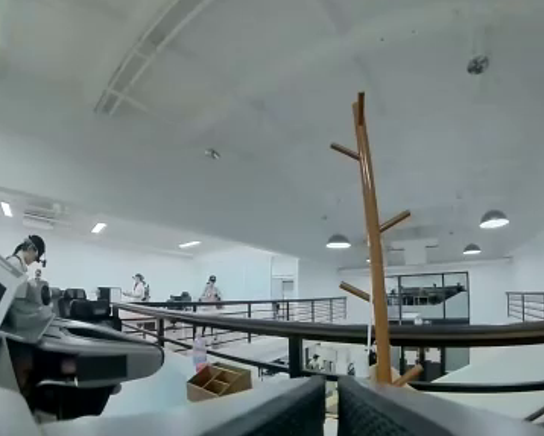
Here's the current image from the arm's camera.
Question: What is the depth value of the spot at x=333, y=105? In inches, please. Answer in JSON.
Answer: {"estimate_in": 117.5}

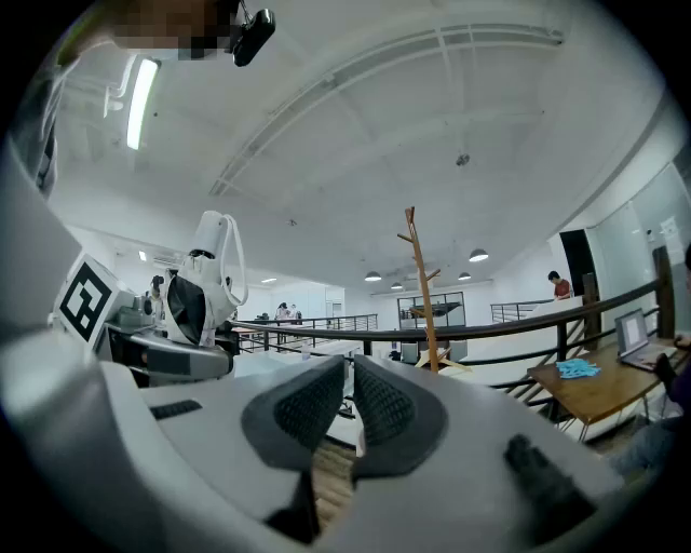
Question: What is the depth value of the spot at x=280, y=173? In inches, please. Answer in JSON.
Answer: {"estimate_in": 102.4}

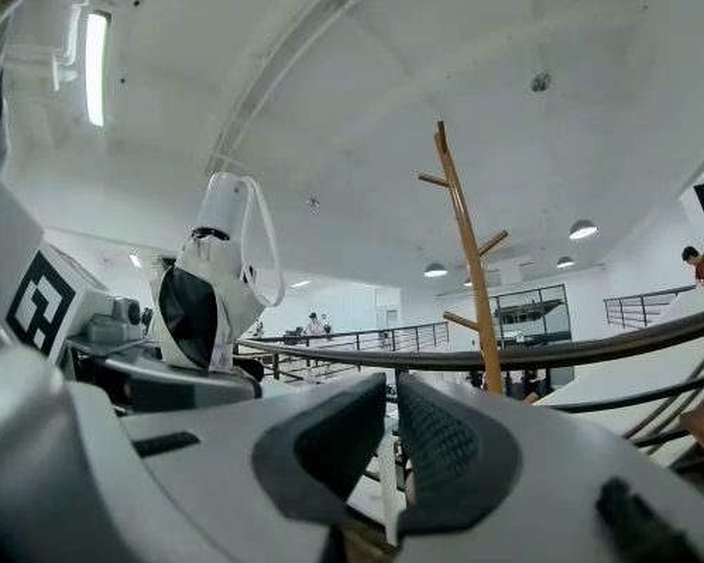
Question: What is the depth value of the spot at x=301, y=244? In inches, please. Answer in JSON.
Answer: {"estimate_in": 168.2}

